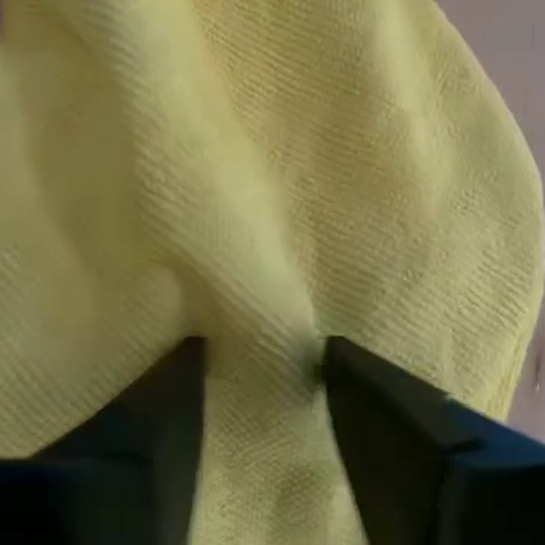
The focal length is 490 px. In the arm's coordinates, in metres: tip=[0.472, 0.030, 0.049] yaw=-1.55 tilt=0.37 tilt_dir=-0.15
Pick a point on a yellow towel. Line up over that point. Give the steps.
Yellow towel: pixel (232, 171)
Spot straight below the gripper: (274, 357)
Gap right in the image ≈ -0.010 m
Gap up in the image ≈ 0.039 m
Image right, in the arm's axes = (cos(yaw), sin(yaw)) = (cos(-1.55), sin(-1.55)) = (0.021, -1.000)
Image up, in the arm's axes = (-sin(yaw), cos(yaw)) = (1.000, 0.021)
Move = gap right × image right + gap up × image up = -0.010 × (0.021, -1.000) + 0.039 × (1.000, 0.021) = (0.039, 0.011) m
New position = tip + move = (0.472, 0.030) + (0.039, 0.011) = (0.511, 0.041) m
Distance to move = √(0.039² + 0.011²) = 0.041 m
Lined up already (within 0.02 m)? 0.041 ≥ 0.02, so no
